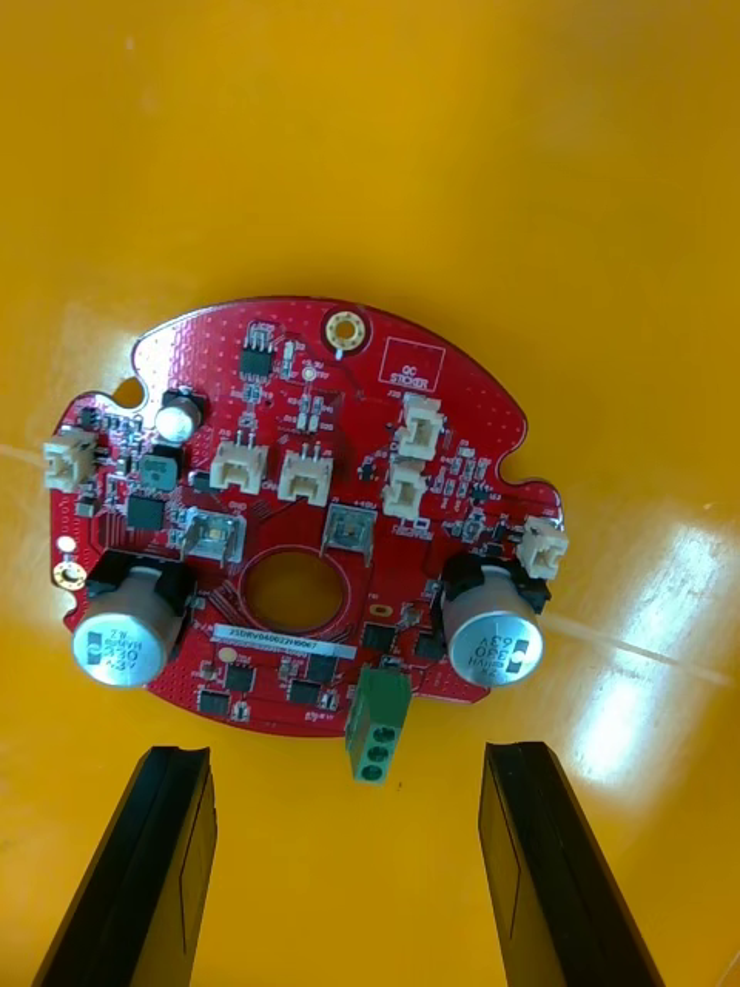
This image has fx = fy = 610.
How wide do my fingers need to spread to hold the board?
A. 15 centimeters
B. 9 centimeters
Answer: B
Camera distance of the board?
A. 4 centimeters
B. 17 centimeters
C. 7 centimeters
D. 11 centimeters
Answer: D
